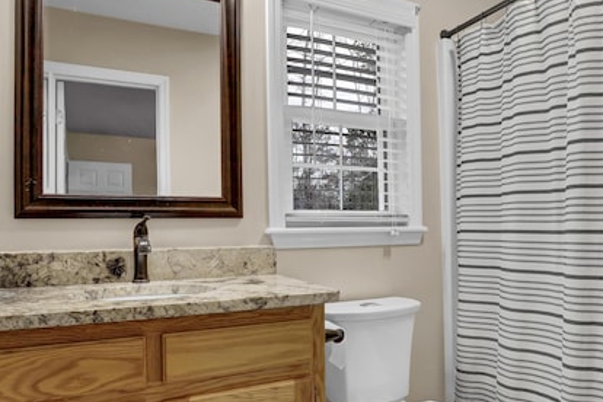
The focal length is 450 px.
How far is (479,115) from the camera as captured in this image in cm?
204

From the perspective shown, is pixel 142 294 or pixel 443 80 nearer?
pixel 142 294

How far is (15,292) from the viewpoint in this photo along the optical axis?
1.29m

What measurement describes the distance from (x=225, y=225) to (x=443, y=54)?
136 centimetres

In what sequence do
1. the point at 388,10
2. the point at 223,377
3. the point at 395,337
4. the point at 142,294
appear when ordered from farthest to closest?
the point at 388,10
the point at 395,337
the point at 142,294
the point at 223,377

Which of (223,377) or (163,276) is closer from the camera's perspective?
(223,377)

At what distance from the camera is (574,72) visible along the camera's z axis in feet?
5.23

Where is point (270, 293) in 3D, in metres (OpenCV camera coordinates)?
(-0.08, 0.25, 1.20)

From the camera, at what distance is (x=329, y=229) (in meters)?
1.85

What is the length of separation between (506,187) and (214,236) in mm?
1205

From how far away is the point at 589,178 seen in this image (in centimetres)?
153

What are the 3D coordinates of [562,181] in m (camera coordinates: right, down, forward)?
(0.97, -0.07, 1.67)

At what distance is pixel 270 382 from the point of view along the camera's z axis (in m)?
1.17

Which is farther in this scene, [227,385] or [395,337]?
[395,337]

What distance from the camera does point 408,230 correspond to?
2.04 metres

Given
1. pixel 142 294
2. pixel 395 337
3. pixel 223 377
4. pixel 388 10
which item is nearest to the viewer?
pixel 223 377

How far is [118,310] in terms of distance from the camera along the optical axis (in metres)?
1.00

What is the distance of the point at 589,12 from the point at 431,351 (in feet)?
4.94

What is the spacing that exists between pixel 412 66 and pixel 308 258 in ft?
3.43

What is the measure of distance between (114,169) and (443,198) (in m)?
1.47

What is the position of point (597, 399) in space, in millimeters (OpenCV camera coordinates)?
(1001, 673, 1470)

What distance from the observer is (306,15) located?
1.94 metres

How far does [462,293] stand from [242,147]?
1.21 meters
